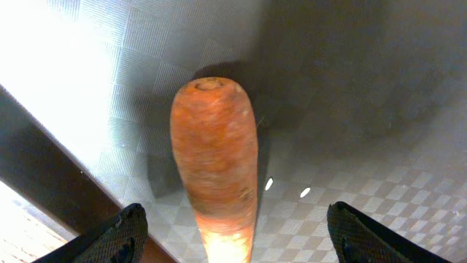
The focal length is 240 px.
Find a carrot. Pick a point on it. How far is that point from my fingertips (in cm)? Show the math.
Where the fingertips would meet: pixel (232, 216), depth ≈ 9.5 cm
Carrot: pixel (213, 126), depth ≈ 7.7 cm
Ahead = object depth - fingertip depth = 7.7 - 9.5 = -1.8 cm
Right of the fingertips ≈ -0.6 cm
Down from the fingertips ≈ -3.5 cm
Total distance = sqrt(ahead^2 + right^2 + down^2) = sqrt((-1.8)^2 + (-0.6)^2 + (-3.5)^2) = 4.0 cm
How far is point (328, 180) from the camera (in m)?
0.13
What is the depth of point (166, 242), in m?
0.12
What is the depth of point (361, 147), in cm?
12.3
